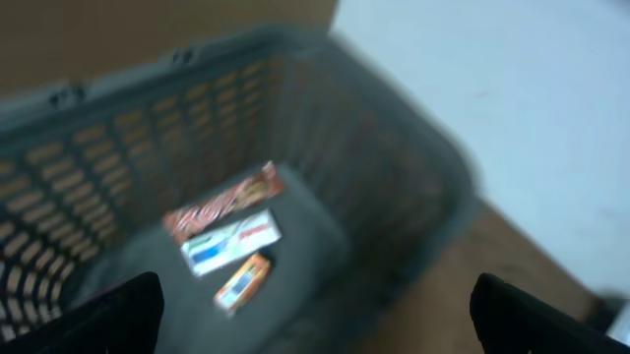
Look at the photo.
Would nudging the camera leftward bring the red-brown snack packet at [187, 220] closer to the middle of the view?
yes
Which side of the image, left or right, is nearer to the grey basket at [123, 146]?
left
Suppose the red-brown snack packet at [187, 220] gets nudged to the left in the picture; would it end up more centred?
no
